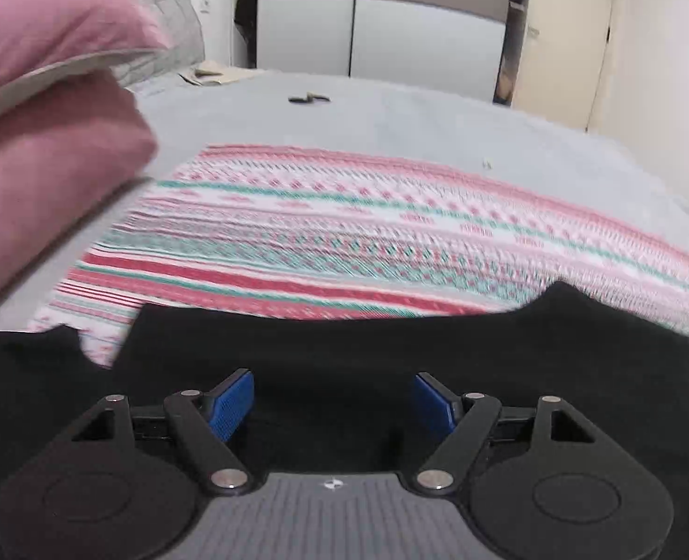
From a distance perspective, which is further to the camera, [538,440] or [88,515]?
[538,440]

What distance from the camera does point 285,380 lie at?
0.200 metres

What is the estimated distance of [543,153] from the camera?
2.152 feet

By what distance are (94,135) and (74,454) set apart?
39.8 centimetres

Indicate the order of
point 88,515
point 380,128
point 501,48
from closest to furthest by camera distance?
point 88,515, point 380,128, point 501,48

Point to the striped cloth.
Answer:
(344, 239)

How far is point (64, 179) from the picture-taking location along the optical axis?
0.274 m

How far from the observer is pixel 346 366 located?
0.212 metres

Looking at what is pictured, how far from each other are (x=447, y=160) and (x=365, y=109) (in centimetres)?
31.3

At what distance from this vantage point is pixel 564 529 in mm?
38

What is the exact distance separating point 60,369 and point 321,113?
66.5 cm

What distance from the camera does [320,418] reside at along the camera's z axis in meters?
0.188

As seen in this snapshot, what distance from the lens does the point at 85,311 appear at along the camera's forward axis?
23.7 centimetres

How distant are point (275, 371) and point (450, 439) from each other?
14.8 cm

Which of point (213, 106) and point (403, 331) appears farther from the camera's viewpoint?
point (213, 106)

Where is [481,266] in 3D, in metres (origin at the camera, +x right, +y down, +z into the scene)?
(0.132, -0.014, 0.318)

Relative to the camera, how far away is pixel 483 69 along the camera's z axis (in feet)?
4.899

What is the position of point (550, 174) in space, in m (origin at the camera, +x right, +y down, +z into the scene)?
(0.394, -0.204, 0.557)
